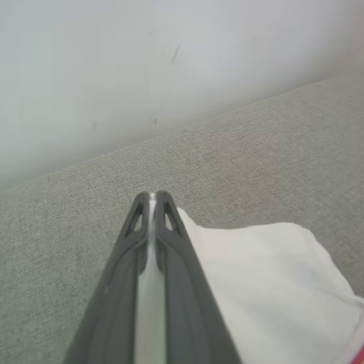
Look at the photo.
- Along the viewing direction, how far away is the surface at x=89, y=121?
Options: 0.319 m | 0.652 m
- 0.319 m
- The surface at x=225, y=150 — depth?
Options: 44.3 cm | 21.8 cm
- 21.8 cm
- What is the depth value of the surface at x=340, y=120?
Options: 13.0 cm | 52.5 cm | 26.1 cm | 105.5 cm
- 26.1 cm
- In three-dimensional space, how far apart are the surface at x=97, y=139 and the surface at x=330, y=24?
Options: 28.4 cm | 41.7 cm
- 41.7 cm
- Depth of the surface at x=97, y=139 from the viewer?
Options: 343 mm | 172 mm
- 343 mm
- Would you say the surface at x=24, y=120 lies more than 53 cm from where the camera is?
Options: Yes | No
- No
